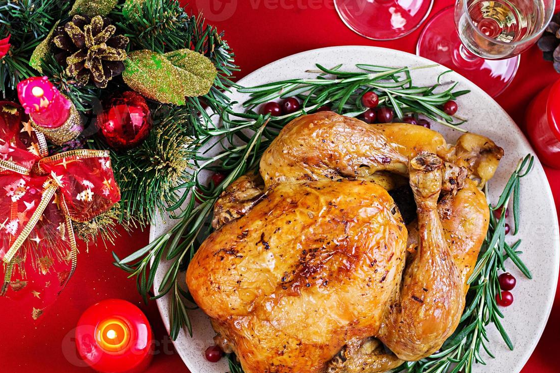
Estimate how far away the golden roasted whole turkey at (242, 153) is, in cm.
99.0
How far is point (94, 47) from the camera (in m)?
0.862
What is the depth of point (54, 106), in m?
0.856
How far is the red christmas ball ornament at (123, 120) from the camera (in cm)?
88.7
